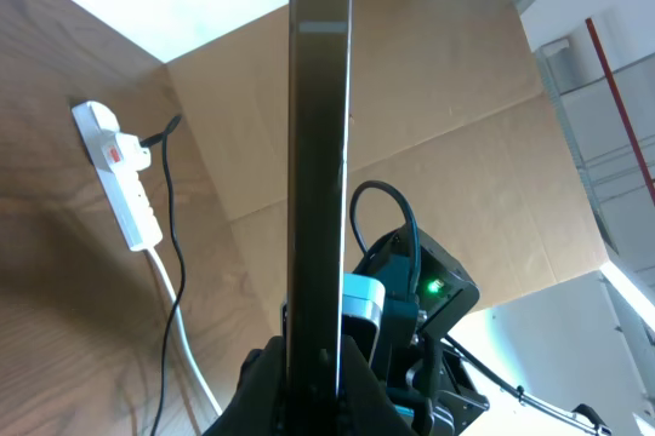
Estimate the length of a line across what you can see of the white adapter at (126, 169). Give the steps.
Real span ≈ 20.0 cm
Edge pixels: (97, 102), (157, 241)
Span in the image = √((157 - 97)² + (241 - 102)²) = 151 px
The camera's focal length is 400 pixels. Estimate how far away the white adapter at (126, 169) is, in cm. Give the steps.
Depth = focal length × real span / span in the image = 400 × 20.0 / 151 = 53.0 cm
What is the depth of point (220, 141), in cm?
93.6
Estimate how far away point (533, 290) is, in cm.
86.5
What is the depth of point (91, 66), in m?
0.601
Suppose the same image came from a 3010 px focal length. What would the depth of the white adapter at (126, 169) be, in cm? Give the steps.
Depth = focal length × real span / span in the image = 3010 × 20.0 / 151 = 398.7 cm
